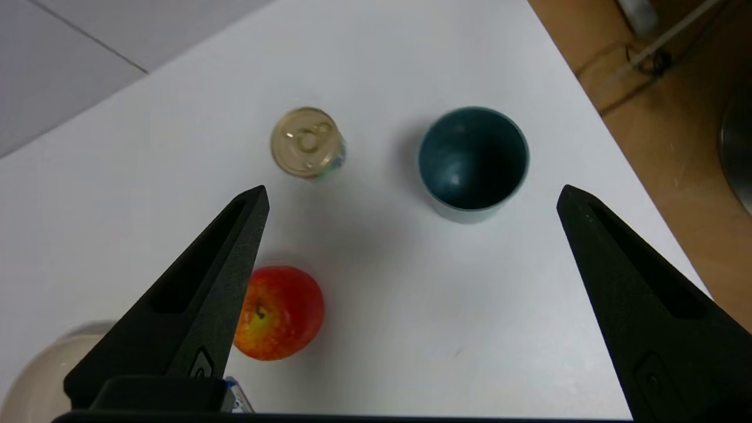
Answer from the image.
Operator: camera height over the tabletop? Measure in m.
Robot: 0.356m.
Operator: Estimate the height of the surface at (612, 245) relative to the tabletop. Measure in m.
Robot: 0.248m.
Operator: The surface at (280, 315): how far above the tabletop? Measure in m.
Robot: 0.069m.
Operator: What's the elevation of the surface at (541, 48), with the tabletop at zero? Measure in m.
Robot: 0.000m.
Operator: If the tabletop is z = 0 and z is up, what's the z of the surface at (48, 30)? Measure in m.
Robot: 0.102m.
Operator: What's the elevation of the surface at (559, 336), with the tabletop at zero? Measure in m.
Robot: 0.000m.
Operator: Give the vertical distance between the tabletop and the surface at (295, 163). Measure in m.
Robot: 0.037m.
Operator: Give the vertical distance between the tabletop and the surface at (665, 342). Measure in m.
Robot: 0.268m.
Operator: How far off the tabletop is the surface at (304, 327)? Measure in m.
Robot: 0.055m.
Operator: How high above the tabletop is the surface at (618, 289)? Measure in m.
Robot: 0.253m.
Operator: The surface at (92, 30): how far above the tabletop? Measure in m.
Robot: 0.082m.
